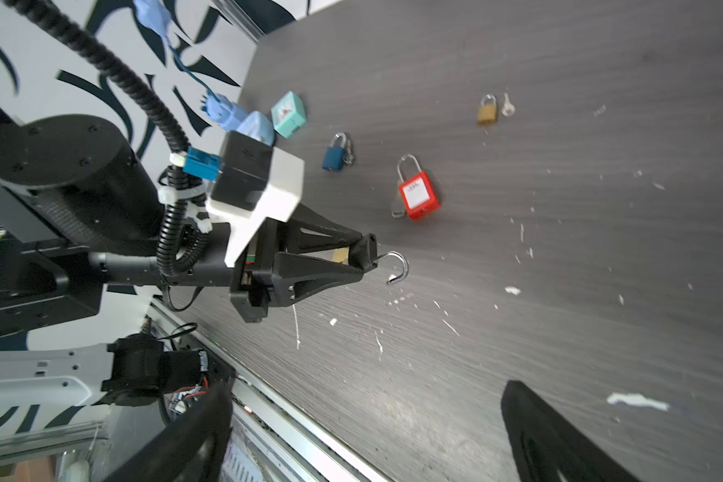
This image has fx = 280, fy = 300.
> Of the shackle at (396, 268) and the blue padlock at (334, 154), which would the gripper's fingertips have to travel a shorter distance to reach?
the shackle
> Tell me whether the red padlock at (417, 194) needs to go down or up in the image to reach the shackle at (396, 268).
down
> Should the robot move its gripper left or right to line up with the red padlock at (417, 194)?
right
